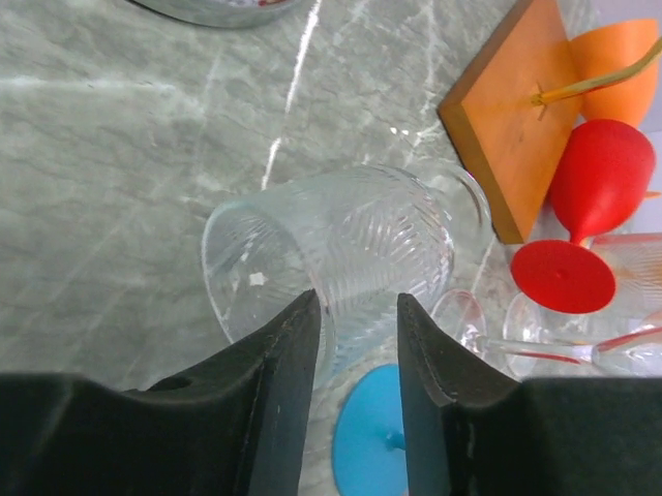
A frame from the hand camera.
camera to the orange board at x=516, y=114 distance pls
No need to be exact. Say it as you would aloud. -> thirty-two centimetres
What's the range from the camera to pixel x=49, y=62? No need to be exact. Say it as you would aloud. -> fourteen centimetres
What distance separates pixel x=257, y=271 from the camera? No need to be exact. Say it as you would aloud. -> eighteen centimetres
